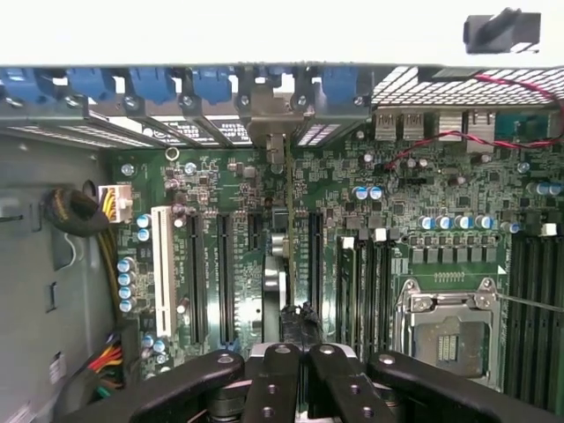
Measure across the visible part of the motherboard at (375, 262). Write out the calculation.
True span: about 30.3 cm
Edges: (119, 262), (557, 262)
Span in the image = 557 - 119 = 438 px
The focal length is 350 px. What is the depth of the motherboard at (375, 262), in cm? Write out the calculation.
Distance = focal length * true span / span in the image = 350 * 30.3 / 438 = 24.2 cm
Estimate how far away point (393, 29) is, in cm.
8.3
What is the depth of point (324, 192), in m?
0.236
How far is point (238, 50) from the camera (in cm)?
8.2
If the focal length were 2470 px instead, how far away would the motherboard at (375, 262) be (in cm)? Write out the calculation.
Distance = focal length * true span / span in the image = 2470 * 30.3 / 438 = 170.9 cm
